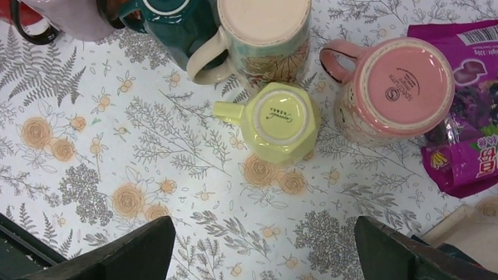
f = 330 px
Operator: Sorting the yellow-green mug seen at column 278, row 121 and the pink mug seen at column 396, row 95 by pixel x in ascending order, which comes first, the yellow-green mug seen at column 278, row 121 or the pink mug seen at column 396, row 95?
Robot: the yellow-green mug
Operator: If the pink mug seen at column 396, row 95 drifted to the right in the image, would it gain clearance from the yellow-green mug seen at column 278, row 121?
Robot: yes
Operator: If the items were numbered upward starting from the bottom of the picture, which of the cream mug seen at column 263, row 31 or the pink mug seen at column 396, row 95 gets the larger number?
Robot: the cream mug
